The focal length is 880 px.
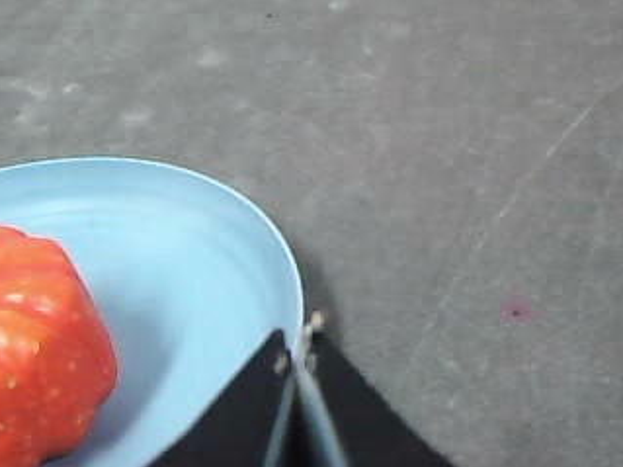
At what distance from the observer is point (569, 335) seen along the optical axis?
0.286 m

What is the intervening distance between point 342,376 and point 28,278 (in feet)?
0.521

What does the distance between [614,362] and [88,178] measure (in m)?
0.207

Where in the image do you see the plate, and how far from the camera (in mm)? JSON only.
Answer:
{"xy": [186, 247], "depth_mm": 331}

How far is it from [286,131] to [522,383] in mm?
174

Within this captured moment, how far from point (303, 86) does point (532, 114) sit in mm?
111

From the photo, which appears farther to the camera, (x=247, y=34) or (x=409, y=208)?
(x=247, y=34)

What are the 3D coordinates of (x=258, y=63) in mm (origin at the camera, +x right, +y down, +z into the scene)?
(-27, -89, 454)

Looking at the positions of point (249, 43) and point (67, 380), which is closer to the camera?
point (67, 380)

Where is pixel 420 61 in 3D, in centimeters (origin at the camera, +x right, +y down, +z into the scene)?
(5.5, -8.6, 43.6)

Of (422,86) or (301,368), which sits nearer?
(301,368)

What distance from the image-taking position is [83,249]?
1.120ft

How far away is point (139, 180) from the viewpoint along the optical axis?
13.62 inches

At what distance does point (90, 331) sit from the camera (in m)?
0.253

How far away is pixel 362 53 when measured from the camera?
1.472 ft

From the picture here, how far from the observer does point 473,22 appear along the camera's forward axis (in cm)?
46.2

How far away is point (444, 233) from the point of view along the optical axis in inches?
13.04

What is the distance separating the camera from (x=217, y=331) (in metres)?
0.298
